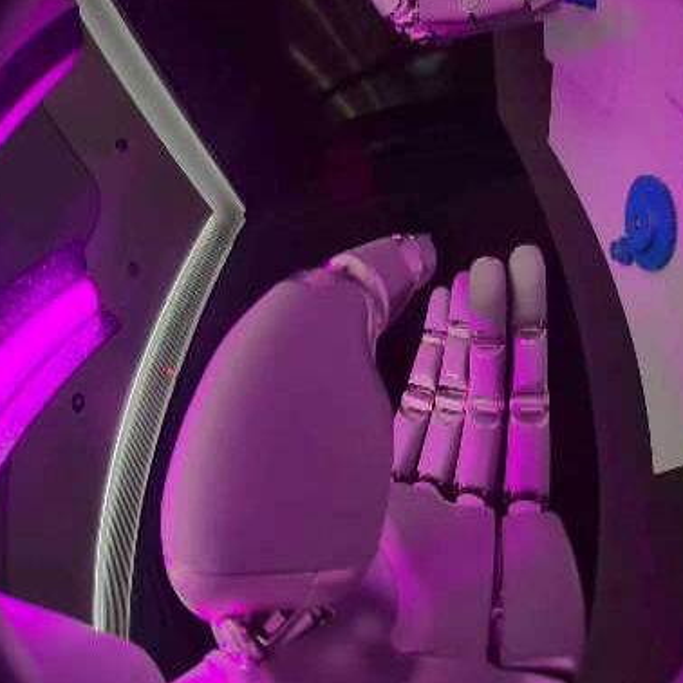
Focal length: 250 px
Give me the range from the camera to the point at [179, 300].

roughly 1322 mm

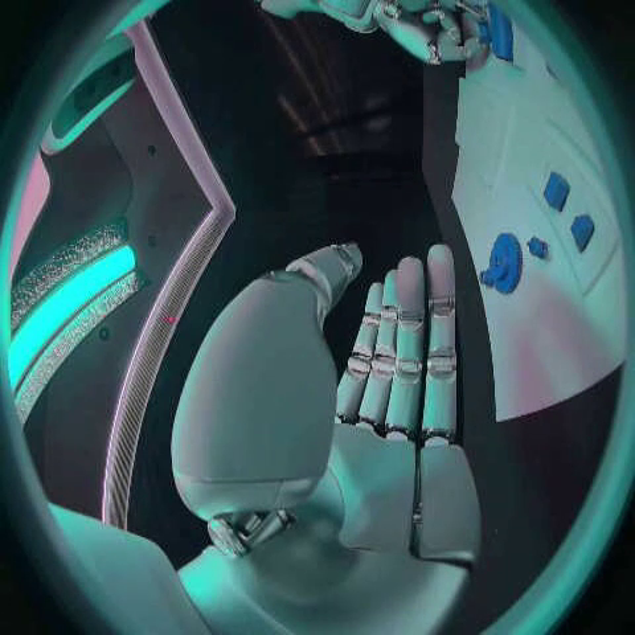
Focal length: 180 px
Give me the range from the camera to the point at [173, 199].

roughly 1093 mm

